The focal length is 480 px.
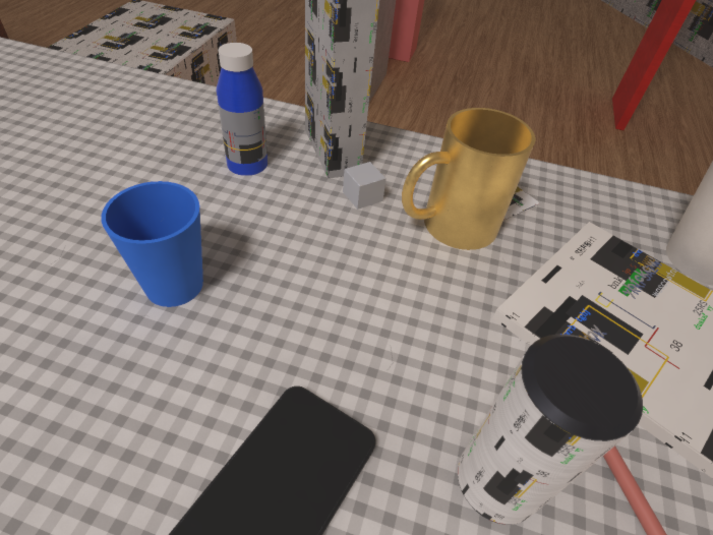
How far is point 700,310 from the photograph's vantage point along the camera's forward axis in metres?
0.41

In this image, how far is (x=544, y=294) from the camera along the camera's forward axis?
0.41 metres

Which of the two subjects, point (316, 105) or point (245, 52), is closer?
point (245, 52)

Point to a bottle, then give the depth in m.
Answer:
[241,111], 0.455 m

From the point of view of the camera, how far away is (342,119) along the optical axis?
468 mm

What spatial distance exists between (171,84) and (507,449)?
595 mm

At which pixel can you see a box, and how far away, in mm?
(339, 60), 424 mm

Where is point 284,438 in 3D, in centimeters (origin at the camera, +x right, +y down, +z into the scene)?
(-4.7, 11.2, 31.5)

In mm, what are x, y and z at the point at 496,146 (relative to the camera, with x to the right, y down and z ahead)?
(130, -111, 450)

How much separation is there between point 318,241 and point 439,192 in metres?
0.12

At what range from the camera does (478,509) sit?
0.969 feet

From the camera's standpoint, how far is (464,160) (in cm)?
39.5

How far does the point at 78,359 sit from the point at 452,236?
1.065 ft

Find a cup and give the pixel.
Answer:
[163, 257]

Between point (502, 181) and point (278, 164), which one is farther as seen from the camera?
point (278, 164)

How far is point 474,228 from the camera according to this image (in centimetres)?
43.9

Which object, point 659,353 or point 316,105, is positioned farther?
point 316,105

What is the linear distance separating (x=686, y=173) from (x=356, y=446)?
6.653 feet

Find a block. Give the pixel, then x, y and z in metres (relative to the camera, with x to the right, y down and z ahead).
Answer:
[363,185], at (0.007, -0.079, 0.466)

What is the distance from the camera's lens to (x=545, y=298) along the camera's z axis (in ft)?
1.34

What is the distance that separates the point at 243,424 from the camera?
1.075 ft
